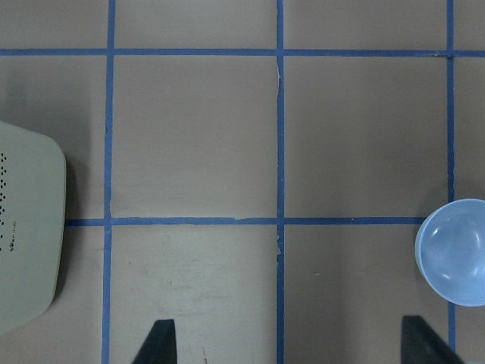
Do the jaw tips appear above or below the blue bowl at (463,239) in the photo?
below
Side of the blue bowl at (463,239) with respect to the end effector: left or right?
right
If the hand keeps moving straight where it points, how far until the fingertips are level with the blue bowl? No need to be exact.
about 35 cm
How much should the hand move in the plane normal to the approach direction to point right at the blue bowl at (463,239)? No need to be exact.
27 cm to the right / 5 cm down
